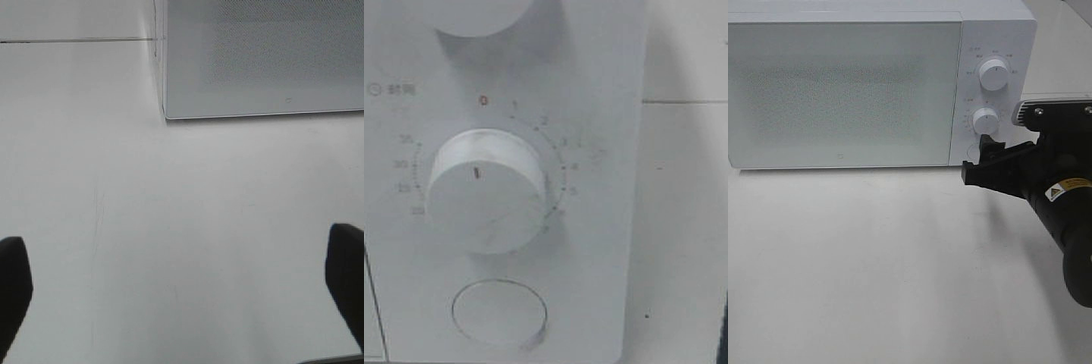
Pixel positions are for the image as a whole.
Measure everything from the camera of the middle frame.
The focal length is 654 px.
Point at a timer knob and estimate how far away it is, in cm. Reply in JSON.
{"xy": [491, 194], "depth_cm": 19.4}
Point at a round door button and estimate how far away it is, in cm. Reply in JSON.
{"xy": [498, 314], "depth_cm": 24.6}
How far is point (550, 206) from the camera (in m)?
0.217
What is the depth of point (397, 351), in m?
0.260
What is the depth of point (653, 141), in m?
0.434
